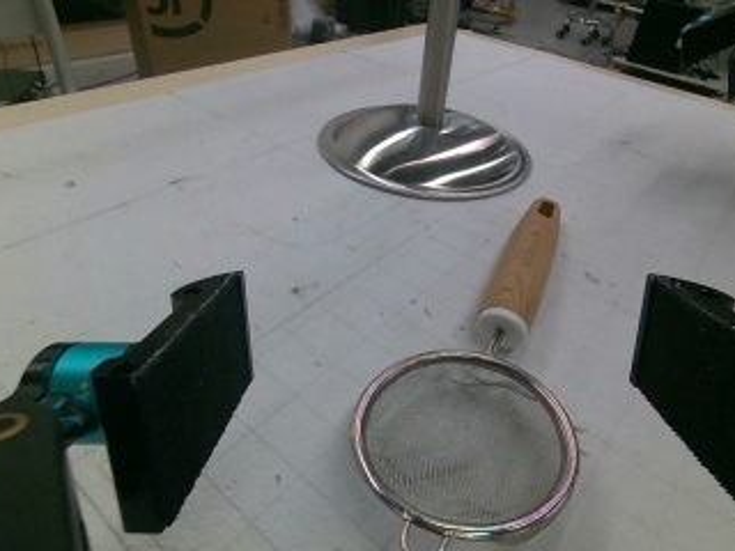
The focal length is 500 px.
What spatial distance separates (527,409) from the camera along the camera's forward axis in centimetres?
18.1

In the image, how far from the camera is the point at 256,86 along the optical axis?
0.426 meters

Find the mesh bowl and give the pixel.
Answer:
(467,441)

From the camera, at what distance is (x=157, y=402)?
0.226 ft

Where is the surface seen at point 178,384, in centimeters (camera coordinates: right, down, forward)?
(-2.8, 1.6, 7.4)

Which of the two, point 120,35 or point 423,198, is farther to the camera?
point 120,35

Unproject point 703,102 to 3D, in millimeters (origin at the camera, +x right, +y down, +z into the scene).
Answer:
(352, -182, 500)

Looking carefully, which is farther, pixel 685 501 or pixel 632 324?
pixel 632 324

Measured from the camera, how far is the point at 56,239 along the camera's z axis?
0.239 metres

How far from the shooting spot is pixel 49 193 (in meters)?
0.271

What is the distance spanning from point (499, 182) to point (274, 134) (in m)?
0.159

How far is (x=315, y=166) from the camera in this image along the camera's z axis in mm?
320

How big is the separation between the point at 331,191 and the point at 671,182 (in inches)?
9.67

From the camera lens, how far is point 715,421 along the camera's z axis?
0.252 feet

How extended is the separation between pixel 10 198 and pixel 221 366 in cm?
24.4

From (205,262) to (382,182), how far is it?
0.396ft

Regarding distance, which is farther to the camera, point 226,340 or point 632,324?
point 632,324

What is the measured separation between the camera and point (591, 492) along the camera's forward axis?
156 mm
